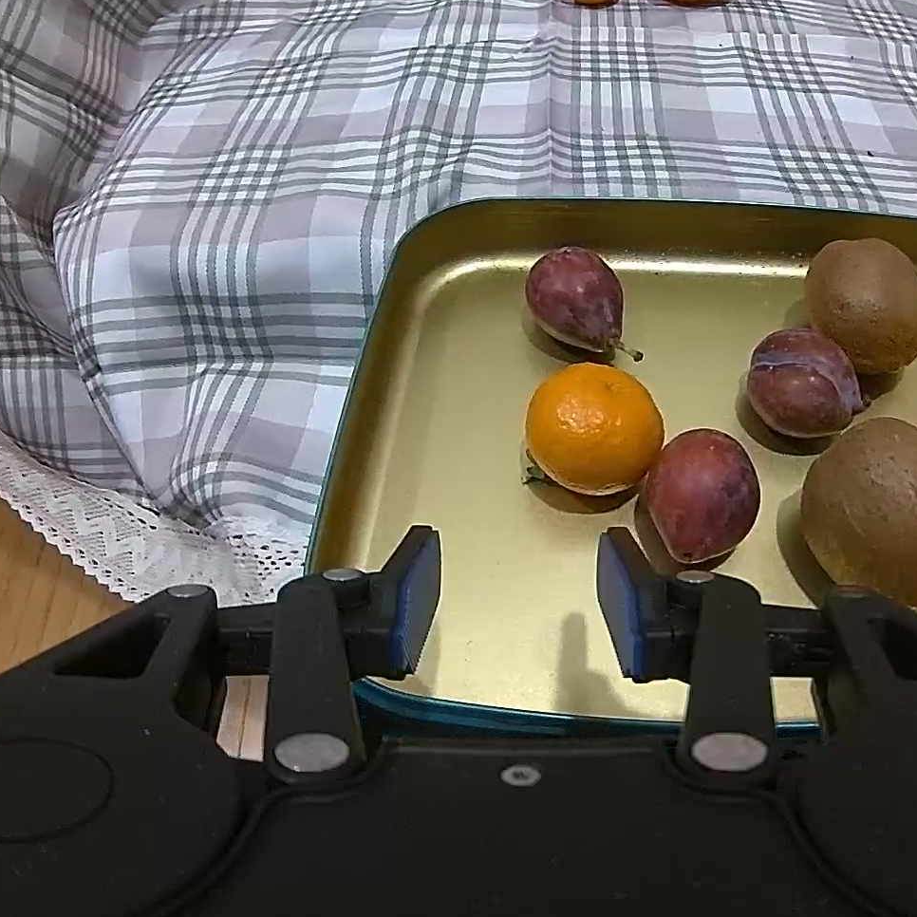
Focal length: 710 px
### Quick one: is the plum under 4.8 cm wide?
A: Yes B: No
A: Yes

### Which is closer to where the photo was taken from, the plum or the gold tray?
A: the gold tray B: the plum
B: the plum

